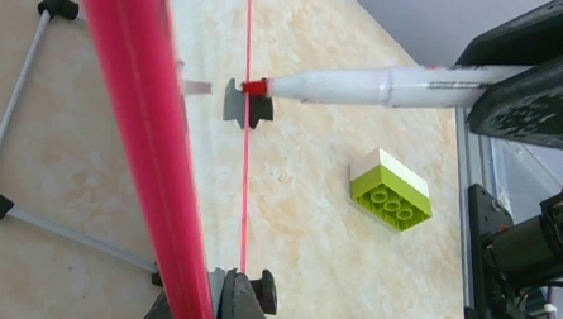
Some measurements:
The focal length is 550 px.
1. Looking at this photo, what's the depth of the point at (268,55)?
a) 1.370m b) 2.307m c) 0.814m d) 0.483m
d) 0.483m
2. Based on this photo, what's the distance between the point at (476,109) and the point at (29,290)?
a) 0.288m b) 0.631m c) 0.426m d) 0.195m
d) 0.195m
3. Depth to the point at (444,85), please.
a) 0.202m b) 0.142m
b) 0.142m
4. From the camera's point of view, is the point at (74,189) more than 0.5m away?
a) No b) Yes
a) No
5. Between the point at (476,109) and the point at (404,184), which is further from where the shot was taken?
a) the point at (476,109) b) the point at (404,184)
b) the point at (404,184)
